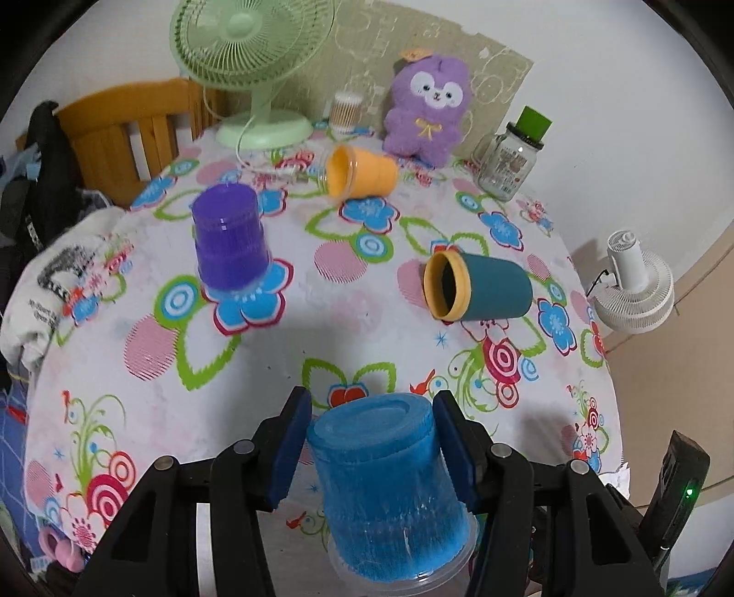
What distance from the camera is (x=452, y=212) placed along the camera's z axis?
378 millimetres

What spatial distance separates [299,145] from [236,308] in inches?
12.69

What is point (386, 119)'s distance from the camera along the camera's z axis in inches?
15.80

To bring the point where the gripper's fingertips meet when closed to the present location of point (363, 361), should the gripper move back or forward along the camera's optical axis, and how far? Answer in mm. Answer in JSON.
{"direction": "forward", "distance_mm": 100}

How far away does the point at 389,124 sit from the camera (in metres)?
0.401

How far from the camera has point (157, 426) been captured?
159 mm

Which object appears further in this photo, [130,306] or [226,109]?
[226,109]

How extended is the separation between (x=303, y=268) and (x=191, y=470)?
219mm

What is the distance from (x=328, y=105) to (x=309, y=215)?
1.074 feet

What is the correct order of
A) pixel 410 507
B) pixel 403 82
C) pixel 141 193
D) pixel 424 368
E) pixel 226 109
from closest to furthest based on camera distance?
pixel 410 507, pixel 424 368, pixel 141 193, pixel 403 82, pixel 226 109

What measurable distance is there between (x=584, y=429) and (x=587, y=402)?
40 millimetres

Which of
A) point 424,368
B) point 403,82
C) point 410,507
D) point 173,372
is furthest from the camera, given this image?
point 403,82

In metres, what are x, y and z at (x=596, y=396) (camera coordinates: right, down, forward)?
(0.301, 0.101, 0.276)

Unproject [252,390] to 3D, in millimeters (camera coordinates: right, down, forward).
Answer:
(-89, 53, 196)

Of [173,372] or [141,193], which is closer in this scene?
[173,372]

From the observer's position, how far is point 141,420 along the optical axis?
0.511 ft

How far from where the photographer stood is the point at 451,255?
9.48 inches

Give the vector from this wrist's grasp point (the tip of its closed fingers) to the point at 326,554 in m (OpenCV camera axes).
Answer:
(-0.030, 0.130, 0.016)

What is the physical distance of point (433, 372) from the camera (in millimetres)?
240

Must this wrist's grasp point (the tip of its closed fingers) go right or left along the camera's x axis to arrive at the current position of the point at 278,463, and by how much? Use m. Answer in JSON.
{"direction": "left", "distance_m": 0.027}

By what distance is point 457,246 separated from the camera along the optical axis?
13.34 inches

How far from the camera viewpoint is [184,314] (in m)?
0.209

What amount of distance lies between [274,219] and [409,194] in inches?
7.82

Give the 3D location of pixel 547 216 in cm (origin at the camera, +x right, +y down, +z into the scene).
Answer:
(37.9, -22.1, 48.8)

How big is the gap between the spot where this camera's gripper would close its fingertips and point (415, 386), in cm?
10.8

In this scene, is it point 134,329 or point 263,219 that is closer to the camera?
point 134,329

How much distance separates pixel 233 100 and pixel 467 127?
48.9 cm
